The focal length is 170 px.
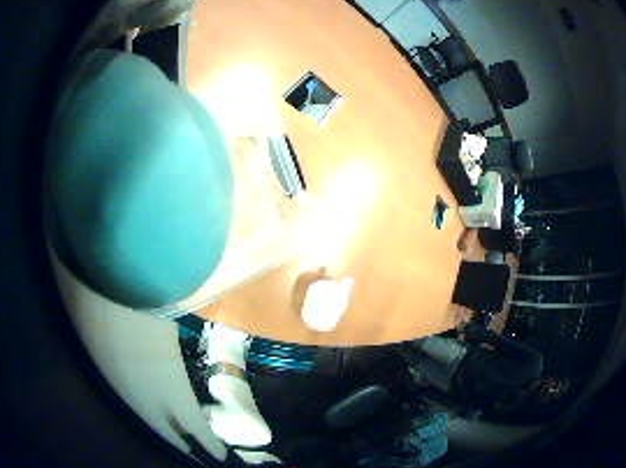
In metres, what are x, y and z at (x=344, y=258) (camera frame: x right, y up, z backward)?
(0.092, -0.075, -0.529)

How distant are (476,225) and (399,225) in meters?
0.646

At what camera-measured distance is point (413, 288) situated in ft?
2.191

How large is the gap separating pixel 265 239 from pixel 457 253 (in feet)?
3.362

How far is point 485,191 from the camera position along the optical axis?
591 mm

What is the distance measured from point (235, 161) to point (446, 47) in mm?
2654

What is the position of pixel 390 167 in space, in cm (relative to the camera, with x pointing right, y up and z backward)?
(27.9, 23.6, -55.6)

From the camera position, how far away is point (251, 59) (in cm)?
34.6

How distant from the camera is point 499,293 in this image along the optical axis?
57.8cm

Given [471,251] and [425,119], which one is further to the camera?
[471,251]

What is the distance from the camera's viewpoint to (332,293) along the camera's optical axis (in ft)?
1.417

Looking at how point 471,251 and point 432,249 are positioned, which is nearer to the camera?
point 432,249

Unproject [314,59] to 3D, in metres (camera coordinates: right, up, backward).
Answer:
(-0.037, 0.571, -0.399)

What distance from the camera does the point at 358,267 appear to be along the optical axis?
552 millimetres

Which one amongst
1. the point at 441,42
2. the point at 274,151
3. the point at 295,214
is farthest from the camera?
the point at 441,42

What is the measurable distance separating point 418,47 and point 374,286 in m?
2.351

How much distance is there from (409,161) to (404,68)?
548mm

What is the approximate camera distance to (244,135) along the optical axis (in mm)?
350

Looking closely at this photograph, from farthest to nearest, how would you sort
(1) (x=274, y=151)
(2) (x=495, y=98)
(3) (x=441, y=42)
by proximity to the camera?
1. (3) (x=441, y=42)
2. (2) (x=495, y=98)
3. (1) (x=274, y=151)

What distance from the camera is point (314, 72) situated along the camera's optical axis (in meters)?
0.409

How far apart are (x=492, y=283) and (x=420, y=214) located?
2.059 feet

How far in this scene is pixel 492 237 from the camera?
790 mm
